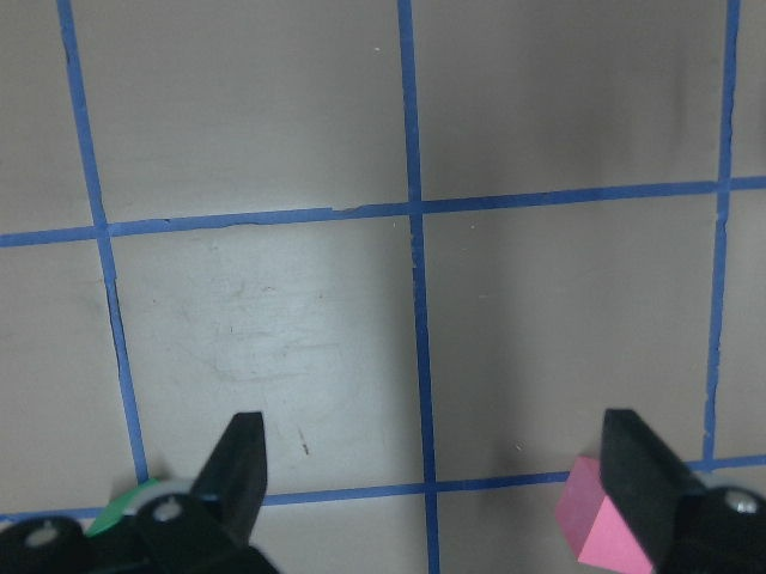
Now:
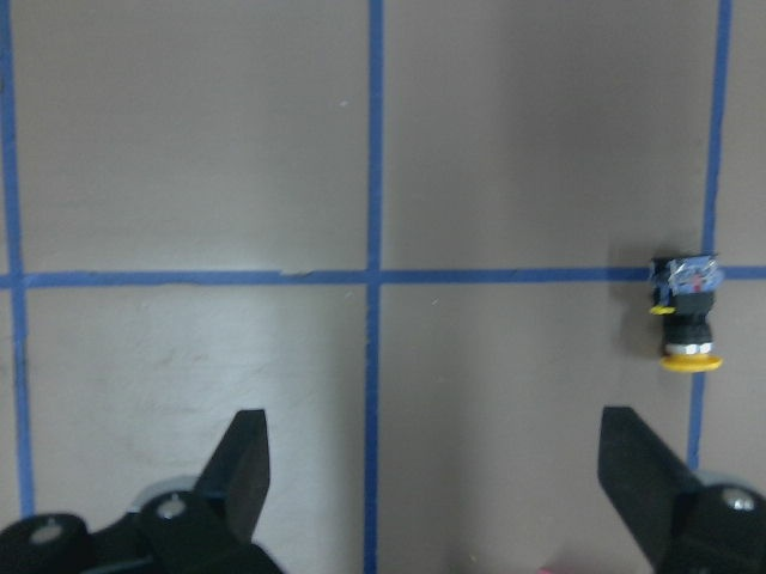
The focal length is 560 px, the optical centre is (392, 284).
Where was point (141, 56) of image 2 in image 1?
[190, 15]
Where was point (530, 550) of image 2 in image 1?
[565, 439]
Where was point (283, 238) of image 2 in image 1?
[332, 177]
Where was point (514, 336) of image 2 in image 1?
[546, 253]
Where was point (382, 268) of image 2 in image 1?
[423, 199]
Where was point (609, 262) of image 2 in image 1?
[636, 180]
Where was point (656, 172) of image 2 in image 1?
[678, 91]
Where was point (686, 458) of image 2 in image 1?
[705, 354]
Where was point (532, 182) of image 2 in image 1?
[559, 108]
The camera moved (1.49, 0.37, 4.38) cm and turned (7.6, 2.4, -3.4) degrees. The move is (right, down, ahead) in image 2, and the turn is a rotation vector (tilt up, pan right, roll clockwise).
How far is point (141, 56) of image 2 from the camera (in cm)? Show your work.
Same point in image 1: (190, 15)
Lens distortion: small
Without the rotation = (190, 15) rotated by (-7.6, -2.4, 3.4) degrees = (188, 87)
Parallax in x = 188 - 141 = 47 px
Pixels from centre = 188 - 392 = -204 px
Depth = (focal length * move right - pixels from centre * move ahead) / parallax = (560 * 1.49 - (-204) * 4.38) / 47 = (834.4 - (-893.52)) / 47 = 1727.92 / 47 = 36.8 cm
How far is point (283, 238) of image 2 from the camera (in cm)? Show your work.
Same point in image 1: (332, 177)
Lens distortion: small
Without the rotation = (332, 177) rotated by (-7.6, -2.4, 3.4) degrees = (314, 248)
Parallax in x = 314 - 283 = 31 px
Pixels from centre = 314 - 392 = -78 px
Depth = (focal length * move right - pixels from centre * move ahead) / parallax = (560 * 1.49 - (-78) * 4.38) / 31 = (834.4 - (-341.64)) / 31 = 1176.04 / 31 = 37.9 cm
